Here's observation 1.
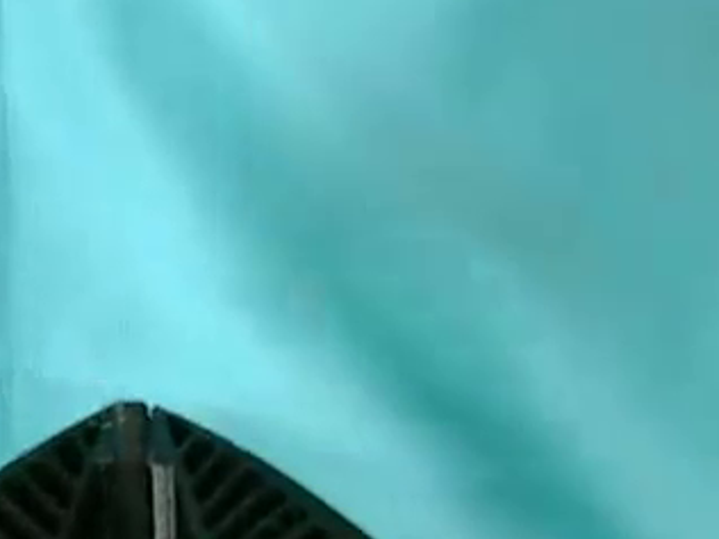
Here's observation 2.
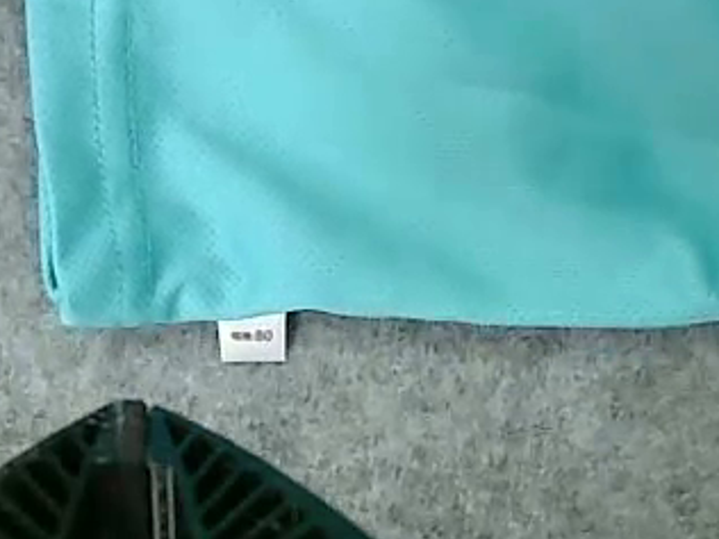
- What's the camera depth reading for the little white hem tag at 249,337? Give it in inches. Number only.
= 8.6
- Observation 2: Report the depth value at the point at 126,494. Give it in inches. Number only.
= 4.6
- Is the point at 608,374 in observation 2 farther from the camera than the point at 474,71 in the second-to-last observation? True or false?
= True
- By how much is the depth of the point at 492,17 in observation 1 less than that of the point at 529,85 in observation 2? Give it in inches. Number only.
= 2.8
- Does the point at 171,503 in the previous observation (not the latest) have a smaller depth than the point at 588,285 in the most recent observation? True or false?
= True
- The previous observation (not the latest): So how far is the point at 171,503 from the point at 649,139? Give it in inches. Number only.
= 3.3
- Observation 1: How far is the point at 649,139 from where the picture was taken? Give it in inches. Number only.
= 6.0
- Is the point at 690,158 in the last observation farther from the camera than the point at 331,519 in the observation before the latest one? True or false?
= True
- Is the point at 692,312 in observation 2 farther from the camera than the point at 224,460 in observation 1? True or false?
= True
